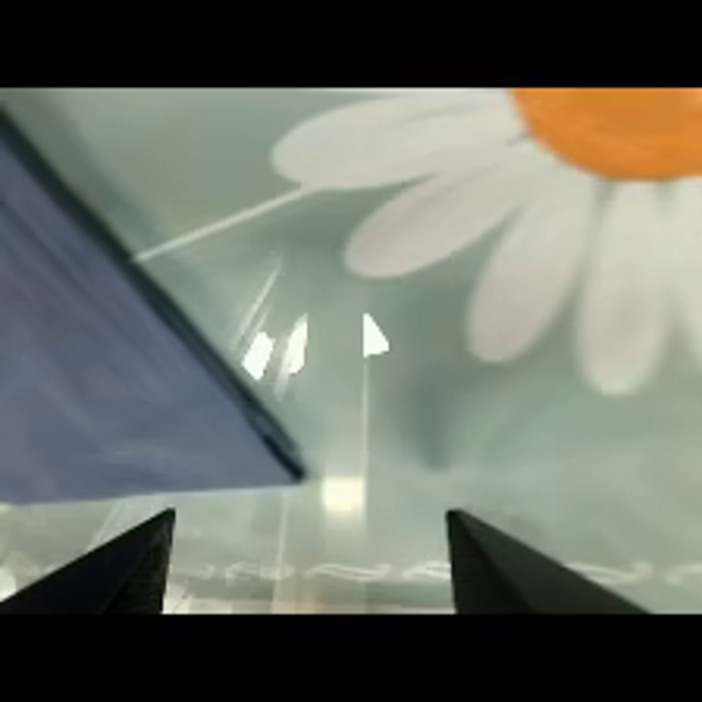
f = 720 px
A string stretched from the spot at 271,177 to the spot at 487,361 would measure 6.6 cm.
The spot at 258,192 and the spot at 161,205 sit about 2.6 cm from each other.
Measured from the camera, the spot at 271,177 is 14.9 cm away.
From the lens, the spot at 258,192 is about 15.3 cm away.
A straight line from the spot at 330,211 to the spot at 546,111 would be 4.7 cm long.
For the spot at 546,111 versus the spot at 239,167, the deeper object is the spot at 239,167.
